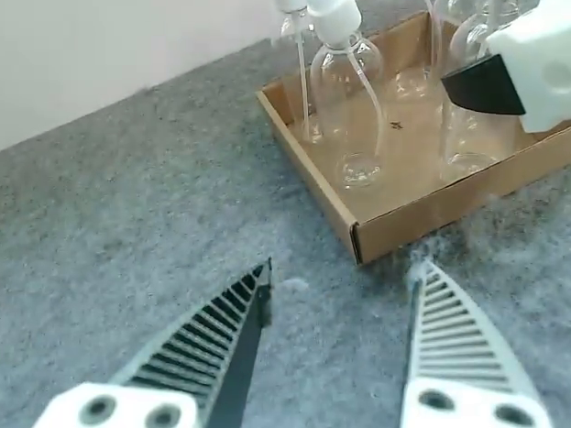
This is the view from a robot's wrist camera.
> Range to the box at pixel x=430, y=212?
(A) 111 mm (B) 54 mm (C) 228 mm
(C)
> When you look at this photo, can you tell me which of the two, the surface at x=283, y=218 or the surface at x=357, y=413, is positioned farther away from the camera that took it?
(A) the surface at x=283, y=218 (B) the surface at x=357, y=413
(A)
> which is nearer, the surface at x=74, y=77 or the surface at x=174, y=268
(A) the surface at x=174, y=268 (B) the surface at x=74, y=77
(A)
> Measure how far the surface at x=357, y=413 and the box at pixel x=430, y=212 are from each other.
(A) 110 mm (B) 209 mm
(A)
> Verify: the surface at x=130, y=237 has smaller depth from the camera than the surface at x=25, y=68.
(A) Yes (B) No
(A)
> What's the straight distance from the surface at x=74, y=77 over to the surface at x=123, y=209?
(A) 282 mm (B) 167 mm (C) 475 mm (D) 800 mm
(B)
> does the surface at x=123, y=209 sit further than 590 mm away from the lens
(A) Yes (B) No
(B)
